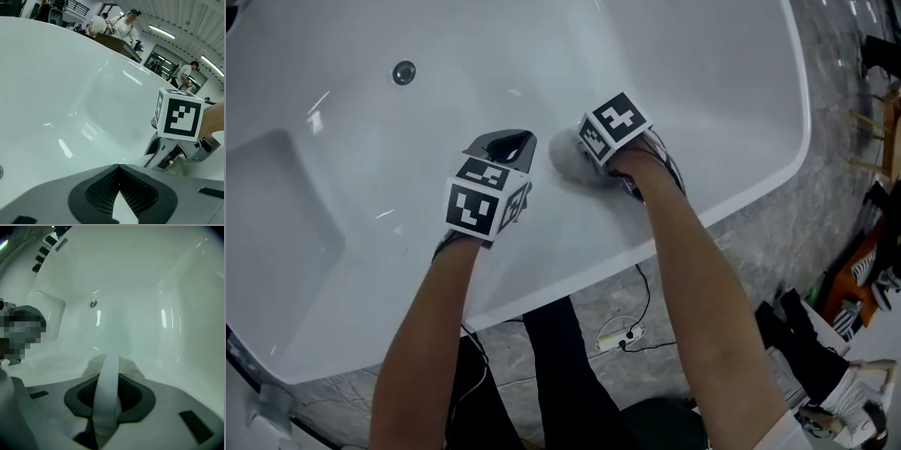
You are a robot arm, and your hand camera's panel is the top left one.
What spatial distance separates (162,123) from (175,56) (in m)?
6.033

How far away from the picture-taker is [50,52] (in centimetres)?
30.5

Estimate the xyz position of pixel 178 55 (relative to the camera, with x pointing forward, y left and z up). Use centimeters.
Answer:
(381.8, -349.8, 320.3)

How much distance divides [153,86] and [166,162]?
0.403 m

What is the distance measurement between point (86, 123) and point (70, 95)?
19.3cm

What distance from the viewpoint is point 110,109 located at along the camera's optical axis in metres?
0.544

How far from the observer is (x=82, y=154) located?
1.295 feet

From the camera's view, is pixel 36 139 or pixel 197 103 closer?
pixel 197 103

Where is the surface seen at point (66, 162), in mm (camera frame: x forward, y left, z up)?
(333, 201, -215)

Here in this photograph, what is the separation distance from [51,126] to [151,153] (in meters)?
0.489

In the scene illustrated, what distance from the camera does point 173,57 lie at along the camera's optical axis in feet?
13.175

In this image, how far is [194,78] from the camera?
3797 millimetres

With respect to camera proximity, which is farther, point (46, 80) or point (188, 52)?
point (188, 52)

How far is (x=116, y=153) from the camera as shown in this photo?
481 mm

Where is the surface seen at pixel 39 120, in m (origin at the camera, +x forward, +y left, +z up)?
(0.387, 0.365, -0.035)

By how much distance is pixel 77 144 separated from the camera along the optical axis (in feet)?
1.398

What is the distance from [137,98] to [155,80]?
0.140 metres

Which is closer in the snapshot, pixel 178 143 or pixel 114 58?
pixel 178 143

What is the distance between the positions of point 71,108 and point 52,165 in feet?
1.121

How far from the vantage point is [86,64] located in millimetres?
482

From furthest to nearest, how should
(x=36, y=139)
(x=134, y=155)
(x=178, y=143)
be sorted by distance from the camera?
(x=134, y=155) → (x=36, y=139) → (x=178, y=143)

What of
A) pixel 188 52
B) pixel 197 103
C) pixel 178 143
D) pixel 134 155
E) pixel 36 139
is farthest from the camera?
pixel 188 52

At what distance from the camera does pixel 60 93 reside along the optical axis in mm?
437
